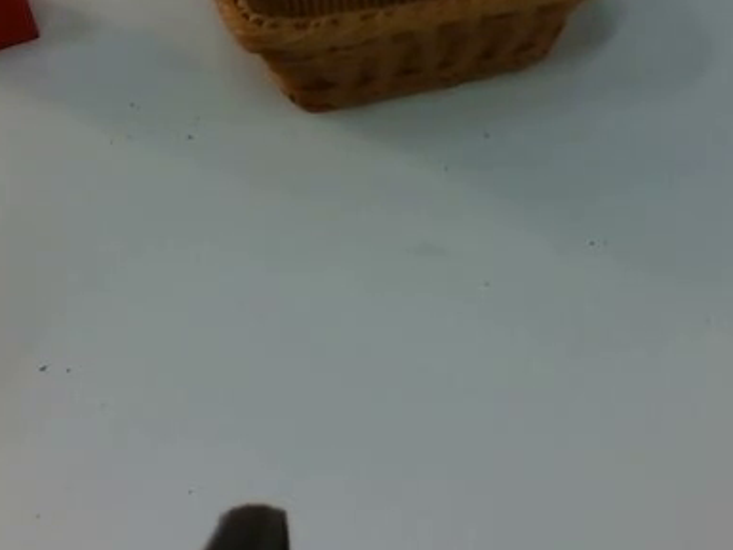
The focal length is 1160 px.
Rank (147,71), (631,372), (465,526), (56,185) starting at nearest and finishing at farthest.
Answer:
(465,526)
(631,372)
(56,185)
(147,71)

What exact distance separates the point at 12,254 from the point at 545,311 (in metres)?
0.24

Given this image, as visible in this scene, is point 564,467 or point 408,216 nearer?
point 564,467

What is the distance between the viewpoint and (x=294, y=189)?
545 millimetres

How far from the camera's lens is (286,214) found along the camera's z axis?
1.756 ft

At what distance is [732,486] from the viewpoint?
438mm

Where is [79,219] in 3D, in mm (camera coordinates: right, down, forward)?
(-134, -26, 536)

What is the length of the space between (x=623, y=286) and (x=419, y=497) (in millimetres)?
136

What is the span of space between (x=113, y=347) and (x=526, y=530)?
0.19 meters

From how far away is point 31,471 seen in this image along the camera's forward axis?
450mm

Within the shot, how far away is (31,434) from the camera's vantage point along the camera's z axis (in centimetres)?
46.1

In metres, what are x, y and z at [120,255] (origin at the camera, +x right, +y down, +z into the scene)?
(-0.111, -0.009, 0.521)

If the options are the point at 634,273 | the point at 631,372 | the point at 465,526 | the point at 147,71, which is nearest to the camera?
the point at 465,526

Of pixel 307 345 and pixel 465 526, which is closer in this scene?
pixel 465 526

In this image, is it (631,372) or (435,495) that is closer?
(435,495)

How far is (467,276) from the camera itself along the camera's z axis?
0.51m

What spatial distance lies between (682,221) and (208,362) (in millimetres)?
220

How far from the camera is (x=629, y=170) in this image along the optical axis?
0.55 metres

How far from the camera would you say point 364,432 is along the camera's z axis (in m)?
0.46

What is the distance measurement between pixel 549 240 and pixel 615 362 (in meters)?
0.07

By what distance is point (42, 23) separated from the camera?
0.63m

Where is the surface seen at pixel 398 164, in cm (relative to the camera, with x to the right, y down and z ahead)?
(1.5, -5.3, 55.4)

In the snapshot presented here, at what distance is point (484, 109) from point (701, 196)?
0.11 meters
